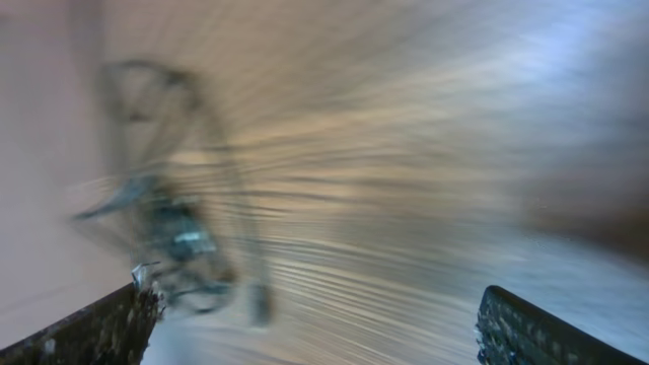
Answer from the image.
Does the camera see the point at column 556, row 213 at a greater distance than the point at column 440, row 226? Write 1 for yes and 0 for no.
Answer:
0
For this image, is the point at column 344, row 134 less than 200 millimeters away from the camera? Write 1 for yes and 0 for no.
Answer:
1
How far does the camera sit from the point at column 107, row 185? In mm, please. Reply in plain English.
Answer:
Looks like 454 millimeters.
Straight-line distance, the point at column 393, row 74 to the point at column 440, row 226? In mm, please. Reply in plain English.
Answer:
Roughly 64 millimeters.
